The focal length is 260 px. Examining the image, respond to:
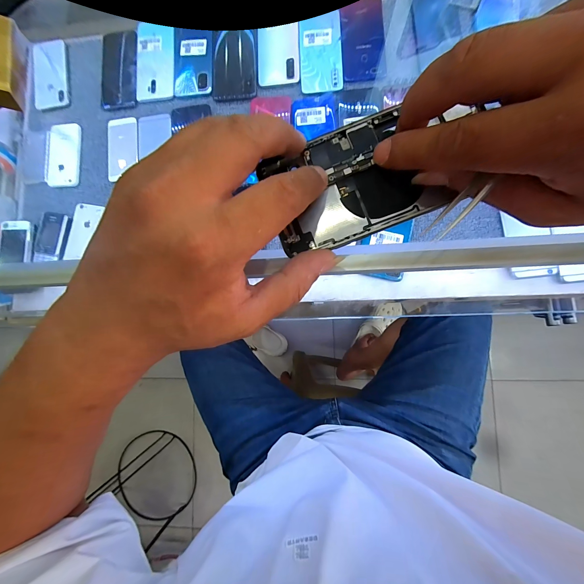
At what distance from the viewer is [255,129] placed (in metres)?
0.118

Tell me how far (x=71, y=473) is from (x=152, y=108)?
57.6 centimetres

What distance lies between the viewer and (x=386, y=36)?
456mm

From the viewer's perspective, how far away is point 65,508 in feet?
0.676

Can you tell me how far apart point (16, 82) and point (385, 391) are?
0.625 m

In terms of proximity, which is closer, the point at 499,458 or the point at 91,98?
the point at 91,98

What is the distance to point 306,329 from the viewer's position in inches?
41.71

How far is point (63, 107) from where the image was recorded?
1.660 ft

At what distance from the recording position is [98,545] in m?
0.192

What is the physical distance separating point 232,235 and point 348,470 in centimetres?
29.9

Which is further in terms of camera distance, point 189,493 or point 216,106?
point 189,493

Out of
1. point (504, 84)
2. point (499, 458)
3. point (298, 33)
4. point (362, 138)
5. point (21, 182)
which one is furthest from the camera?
point (499, 458)

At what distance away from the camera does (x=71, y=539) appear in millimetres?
187

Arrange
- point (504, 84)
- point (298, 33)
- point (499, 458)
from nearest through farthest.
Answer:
point (504, 84) → point (298, 33) → point (499, 458)

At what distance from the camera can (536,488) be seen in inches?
35.62

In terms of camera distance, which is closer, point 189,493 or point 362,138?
point 362,138

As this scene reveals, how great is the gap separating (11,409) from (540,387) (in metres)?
1.417

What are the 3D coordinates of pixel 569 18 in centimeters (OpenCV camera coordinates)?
(9.3, -9.1, 8.7)

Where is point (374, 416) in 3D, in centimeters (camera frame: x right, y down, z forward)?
(15.8, 23.8, 49.6)

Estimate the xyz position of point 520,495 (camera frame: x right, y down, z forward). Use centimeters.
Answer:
(79.8, 71.2, 90.7)

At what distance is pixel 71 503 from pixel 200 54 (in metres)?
0.674

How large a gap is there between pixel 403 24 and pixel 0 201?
0.800m

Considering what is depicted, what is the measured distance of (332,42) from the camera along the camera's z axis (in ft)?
1.508
